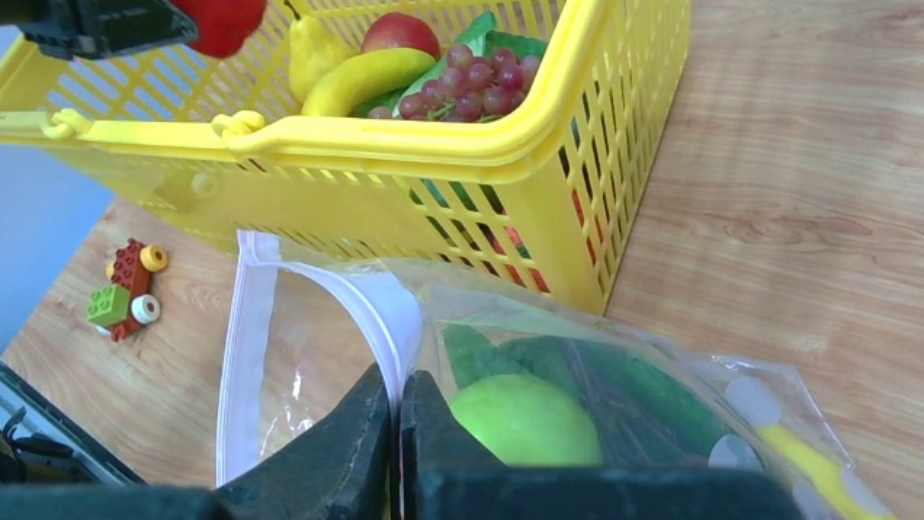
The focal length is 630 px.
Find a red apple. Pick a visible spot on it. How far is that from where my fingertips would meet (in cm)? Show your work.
Where the fingertips would meet: pixel (398, 378), depth ≈ 14.9 cm
Red apple: pixel (397, 29), depth ≈ 54.8 cm
Forward = object depth − fingertip depth = 54.8 − 14.9 = 39.9 cm
Right of the fingertips ≈ -1.7 cm
Down from the fingertips ≈ -25.9 cm
Straight-line distance = √(forward² + right² + down²) = √(39.9² + (-1.7)² + (-25.9)²) = 47.6 cm
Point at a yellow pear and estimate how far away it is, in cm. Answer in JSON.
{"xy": [320, 51], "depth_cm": 58.7}
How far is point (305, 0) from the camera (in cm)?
60.7
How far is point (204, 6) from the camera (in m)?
0.440
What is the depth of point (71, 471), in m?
0.541
